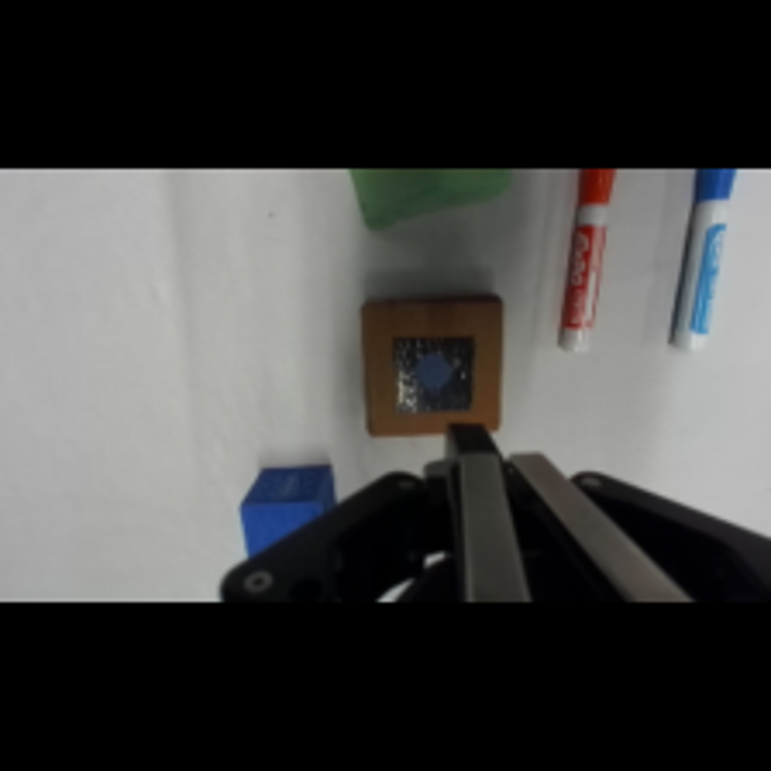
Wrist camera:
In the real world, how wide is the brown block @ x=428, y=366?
3.5in

